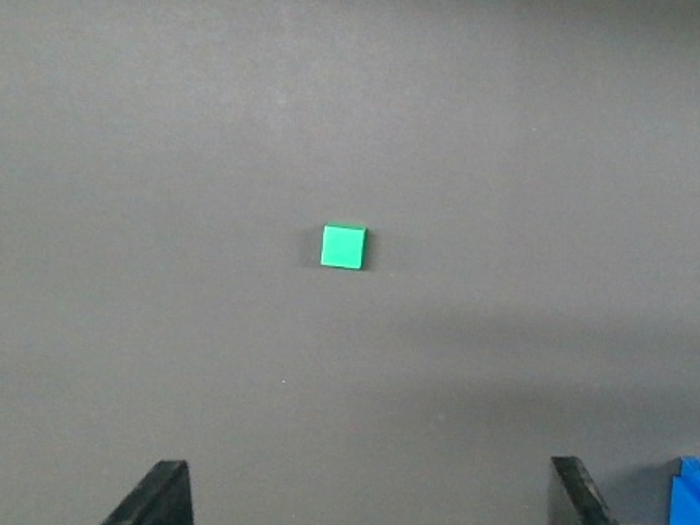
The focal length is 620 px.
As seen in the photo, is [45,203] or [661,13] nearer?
[661,13]

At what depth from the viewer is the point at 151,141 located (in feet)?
1.94

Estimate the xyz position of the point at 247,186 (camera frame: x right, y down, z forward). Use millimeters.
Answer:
(-95, -71, 589)

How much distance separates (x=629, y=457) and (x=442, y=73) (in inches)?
16.57

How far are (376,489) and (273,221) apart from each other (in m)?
0.29

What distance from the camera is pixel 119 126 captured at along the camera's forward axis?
0.59 m

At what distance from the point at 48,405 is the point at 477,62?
1.746 feet

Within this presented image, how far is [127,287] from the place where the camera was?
2.007ft

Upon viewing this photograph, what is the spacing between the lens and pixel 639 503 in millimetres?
599

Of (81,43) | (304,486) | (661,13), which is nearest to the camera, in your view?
(661,13)

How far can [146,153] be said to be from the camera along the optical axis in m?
0.59

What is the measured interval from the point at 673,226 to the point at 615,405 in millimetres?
185

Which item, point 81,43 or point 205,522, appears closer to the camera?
point 81,43

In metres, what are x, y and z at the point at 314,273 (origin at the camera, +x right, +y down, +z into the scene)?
(-0.033, 0.011, 0.594)

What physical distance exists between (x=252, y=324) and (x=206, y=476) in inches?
6.51

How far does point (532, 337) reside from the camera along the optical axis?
1.916 ft

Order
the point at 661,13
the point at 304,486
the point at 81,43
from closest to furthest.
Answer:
the point at 661,13 → the point at 81,43 → the point at 304,486

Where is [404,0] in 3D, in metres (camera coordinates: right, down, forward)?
(0.050, -0.236, 0.551)

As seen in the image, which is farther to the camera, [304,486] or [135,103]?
[304,486]

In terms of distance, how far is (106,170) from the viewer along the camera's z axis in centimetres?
59.8

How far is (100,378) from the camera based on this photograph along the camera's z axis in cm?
62.7

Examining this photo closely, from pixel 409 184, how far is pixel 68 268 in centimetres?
33.6

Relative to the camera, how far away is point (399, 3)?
552 millimetres
